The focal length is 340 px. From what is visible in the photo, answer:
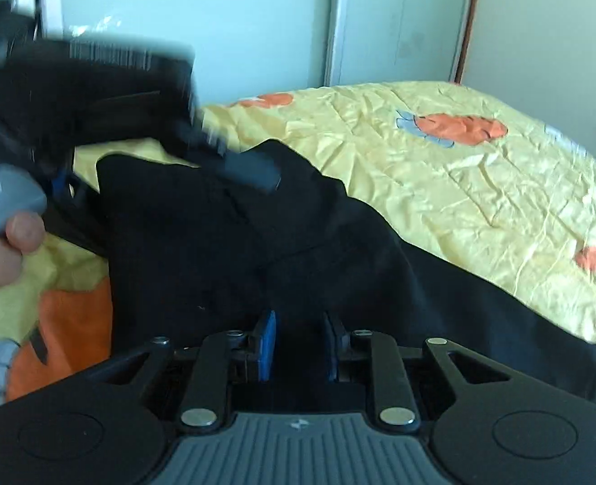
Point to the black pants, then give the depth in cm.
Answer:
(303,252), 17.6 cm

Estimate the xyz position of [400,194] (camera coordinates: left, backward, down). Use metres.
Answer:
(-0.086, -0.274, -0.040)

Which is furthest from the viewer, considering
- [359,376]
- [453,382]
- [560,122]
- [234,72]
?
[560,122]

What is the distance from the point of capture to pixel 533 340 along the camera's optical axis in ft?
0.517

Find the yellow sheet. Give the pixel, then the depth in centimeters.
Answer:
(484, 171), 32.6 centimeters

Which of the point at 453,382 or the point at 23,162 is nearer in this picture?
the point at 453,382

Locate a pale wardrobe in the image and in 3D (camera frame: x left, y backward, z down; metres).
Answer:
(212, 16), at (0.196, -0.634, -0.515)

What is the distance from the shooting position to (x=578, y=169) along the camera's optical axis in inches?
15.69

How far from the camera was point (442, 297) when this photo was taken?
17.9cm

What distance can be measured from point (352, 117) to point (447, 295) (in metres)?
0.271

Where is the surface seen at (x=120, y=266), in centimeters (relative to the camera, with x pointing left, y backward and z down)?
(8.7, -14.9, 1.2)

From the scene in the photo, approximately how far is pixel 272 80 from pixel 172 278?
0.824m

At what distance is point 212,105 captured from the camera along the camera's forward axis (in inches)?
14.46

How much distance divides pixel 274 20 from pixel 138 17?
0.348 metres

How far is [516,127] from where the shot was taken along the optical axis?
480 mm

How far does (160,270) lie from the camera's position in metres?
0.152

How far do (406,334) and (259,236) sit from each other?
89 millimetres

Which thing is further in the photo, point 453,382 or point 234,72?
point 234,72

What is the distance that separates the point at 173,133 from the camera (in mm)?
119

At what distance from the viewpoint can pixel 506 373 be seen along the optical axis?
0.065m
